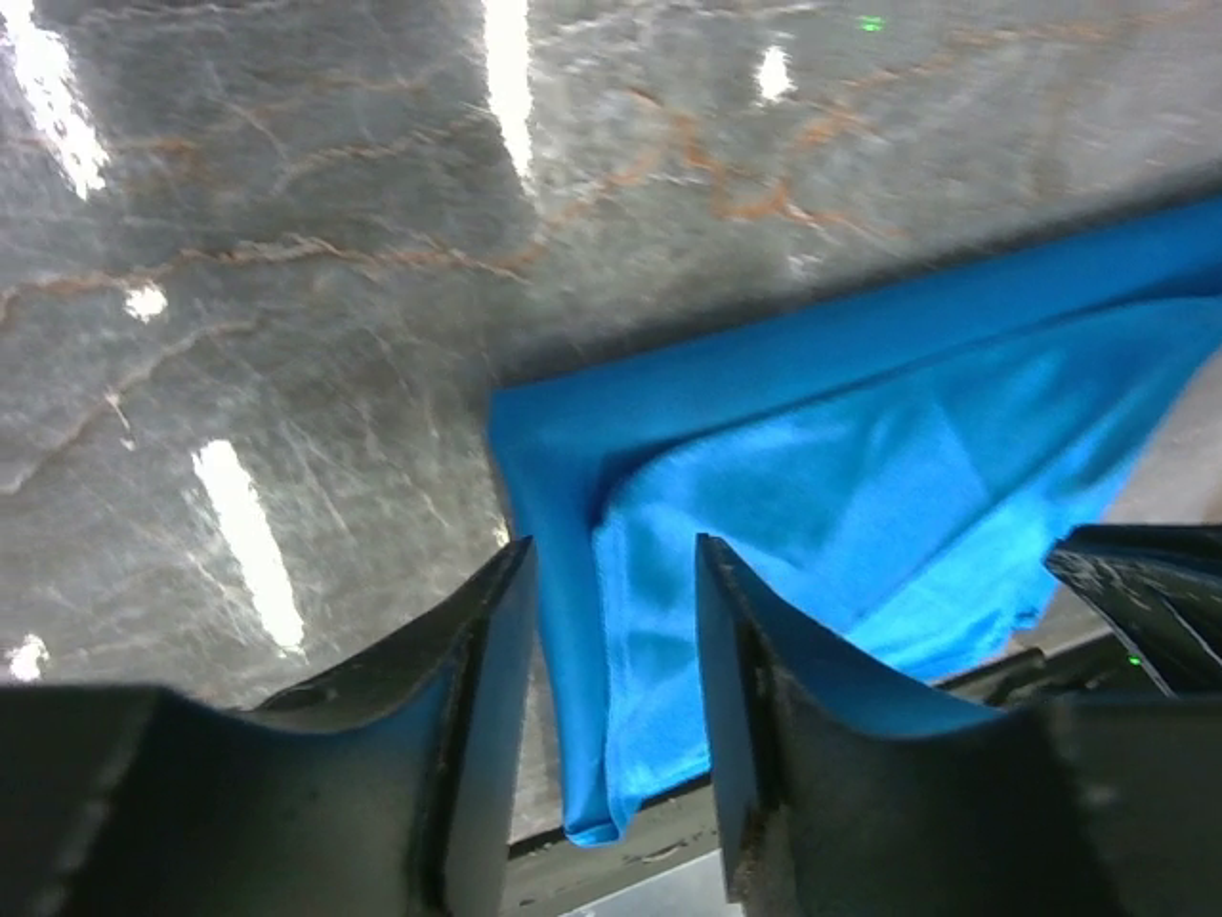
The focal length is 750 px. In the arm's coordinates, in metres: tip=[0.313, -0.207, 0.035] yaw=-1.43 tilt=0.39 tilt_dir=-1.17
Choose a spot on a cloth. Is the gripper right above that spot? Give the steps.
Cloth: pixel (892, 447)
Going straight down, the gripper lands at: (581, 491)
Error right in the image ≈ 0.093 m
Error up in the image ≈ -0.026 m (measured parallel to the ground, though from here the point appears above the landing spot)
Image right, in the arm's axes = (cos(yaw), sin(yaw)) = (cos(-1.43), sin(-1.43)) = (0.140, -0.990)
Image up, in the arm's axes = (-sin(yaw), cos(yaw)) = (0.990, 0.140)
Move = error right × image right + error up × image up = 0.093 × (0.140, -0.990) + (-0.026) × (0.990, 0.140) = (-0.013, -0.096) m
New position = tip + move = (0.313, -0.207) + (-0.013, -0.096) = (0.300, -0.303) m
Length of the move = √((-0.013)² + (-0.096)²) = 0.097 m
Lined up (within 0.02 m)? 0.097 ≥ 0.02, so no
